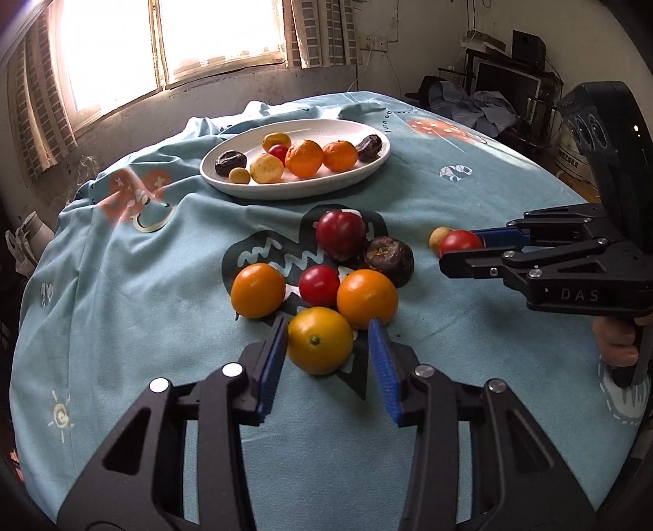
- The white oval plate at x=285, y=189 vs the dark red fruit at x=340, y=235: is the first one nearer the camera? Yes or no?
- No.
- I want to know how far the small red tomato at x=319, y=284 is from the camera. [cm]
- 16.1 centimeters.
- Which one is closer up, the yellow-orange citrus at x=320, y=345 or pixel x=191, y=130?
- The yellow-orange citrus at x=320, y=345.
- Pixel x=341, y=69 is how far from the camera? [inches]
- 38.4 inches.
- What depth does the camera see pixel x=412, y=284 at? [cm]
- 18.3 centimeters.
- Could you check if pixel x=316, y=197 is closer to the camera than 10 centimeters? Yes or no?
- No.
